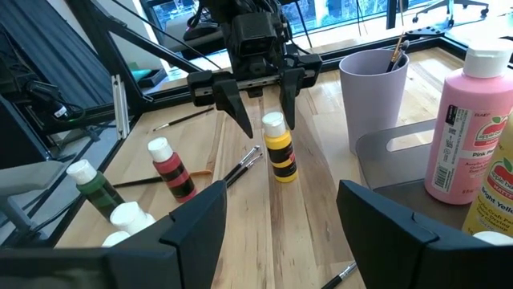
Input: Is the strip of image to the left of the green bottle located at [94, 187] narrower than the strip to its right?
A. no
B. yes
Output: B
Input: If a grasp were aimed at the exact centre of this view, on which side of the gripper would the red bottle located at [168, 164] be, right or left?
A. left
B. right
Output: A
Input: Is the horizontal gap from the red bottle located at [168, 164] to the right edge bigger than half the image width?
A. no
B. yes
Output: B
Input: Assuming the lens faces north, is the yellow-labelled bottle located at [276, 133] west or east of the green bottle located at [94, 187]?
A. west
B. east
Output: B
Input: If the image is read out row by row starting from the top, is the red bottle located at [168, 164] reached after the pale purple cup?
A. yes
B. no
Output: A
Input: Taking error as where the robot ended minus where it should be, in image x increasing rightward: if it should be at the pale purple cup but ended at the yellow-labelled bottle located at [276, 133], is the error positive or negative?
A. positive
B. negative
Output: B
